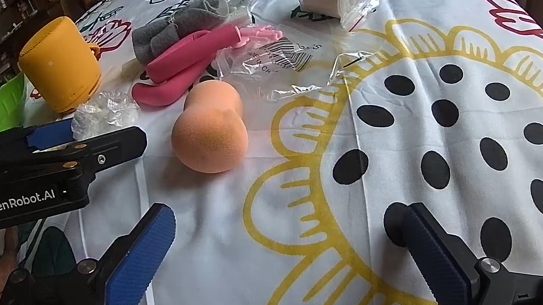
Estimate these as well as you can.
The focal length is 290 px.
[INFO] the orange egg-shaped sponge located at [209, 134] width (real): 36 mm
